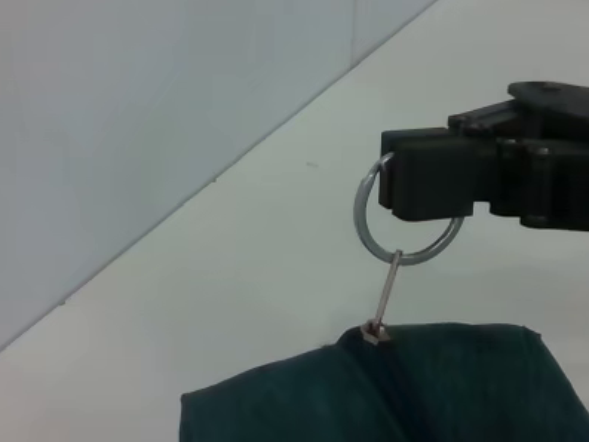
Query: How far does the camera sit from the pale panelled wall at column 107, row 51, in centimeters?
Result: That's 42.9 cm.
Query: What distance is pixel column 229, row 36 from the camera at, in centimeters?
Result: It's 50.7 cm away.
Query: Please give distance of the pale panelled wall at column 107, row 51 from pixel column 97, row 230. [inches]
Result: About 4.1 in, straight-line.
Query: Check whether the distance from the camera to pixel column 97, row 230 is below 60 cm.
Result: yes
